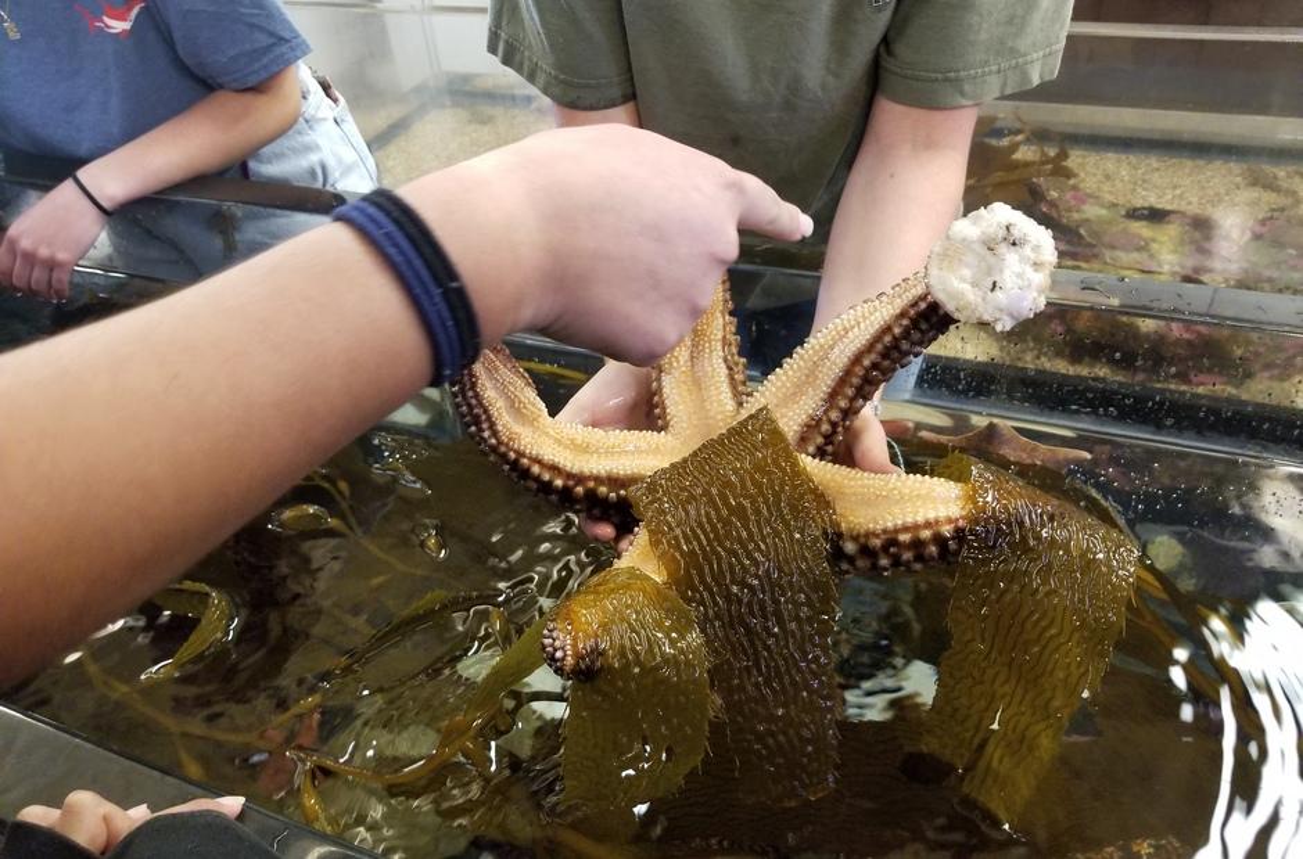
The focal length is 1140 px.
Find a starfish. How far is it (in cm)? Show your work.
Pixel: (786, 395)
Edges: (508, 470), (1040, 308)
Apparent size = √((1040 − 508)² + (470 − 308)²) = 556 px
Real size ≈ 29.0 cm
Depth = focal length × real size / apparent size = 1140 × 29.0 / 556 = 59.5 cm
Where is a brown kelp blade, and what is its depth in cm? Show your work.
Pixel: (756, 600)
Edges: (722, 434), (797, 800)
Apparent size = √((797 − 722)² + (800 − 434)²) = 374 px
Real size ≈ 17.8 cm
Depth = focal length × real size / apparent size = 1140 × 17.8 / 374 = 54.3 cm
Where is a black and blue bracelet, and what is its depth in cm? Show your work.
Pixel: (420, 277)
Edges: (370, 193), (471, 362)
Apparent size = √((471 − 370)² + (362 − 193)²) = 197 px
Real size ≈ 7.3 cm
Depth = focal length × real size / apparent size = 1140 × 7.3 / 197 = 42.2 cm
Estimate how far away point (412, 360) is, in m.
0.422
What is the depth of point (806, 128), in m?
0.813
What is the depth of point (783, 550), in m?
0.537
